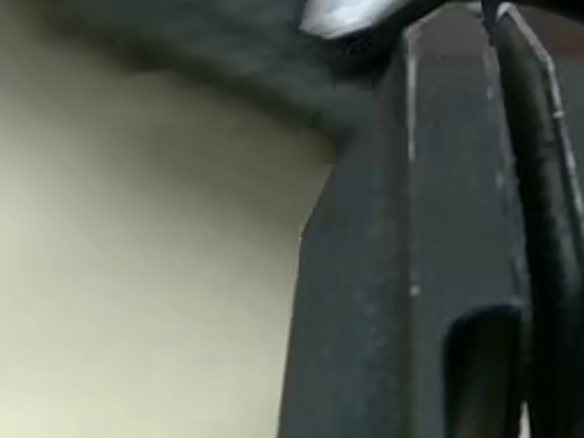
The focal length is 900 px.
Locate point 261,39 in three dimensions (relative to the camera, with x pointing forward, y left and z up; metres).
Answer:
(0.114, 0.004, 0.023)

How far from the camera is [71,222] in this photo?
13.7 cm

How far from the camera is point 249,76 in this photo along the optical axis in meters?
0.114

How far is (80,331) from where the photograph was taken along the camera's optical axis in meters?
0.131

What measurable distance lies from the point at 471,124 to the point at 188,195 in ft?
0.244

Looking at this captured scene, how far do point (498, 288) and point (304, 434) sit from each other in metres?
0.015

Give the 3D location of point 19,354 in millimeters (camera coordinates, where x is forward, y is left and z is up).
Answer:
(131, 36, -18)

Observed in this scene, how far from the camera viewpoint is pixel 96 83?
0.477 feet

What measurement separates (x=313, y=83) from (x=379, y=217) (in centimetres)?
4.9

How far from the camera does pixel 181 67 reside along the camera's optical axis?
123 millimetres

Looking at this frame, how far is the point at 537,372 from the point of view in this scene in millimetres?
64

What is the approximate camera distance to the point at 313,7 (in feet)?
0.370

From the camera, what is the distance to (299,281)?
6.4 cm

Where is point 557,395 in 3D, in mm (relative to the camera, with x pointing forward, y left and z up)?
(62, -18, -12)

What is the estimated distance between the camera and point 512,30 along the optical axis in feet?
0.275
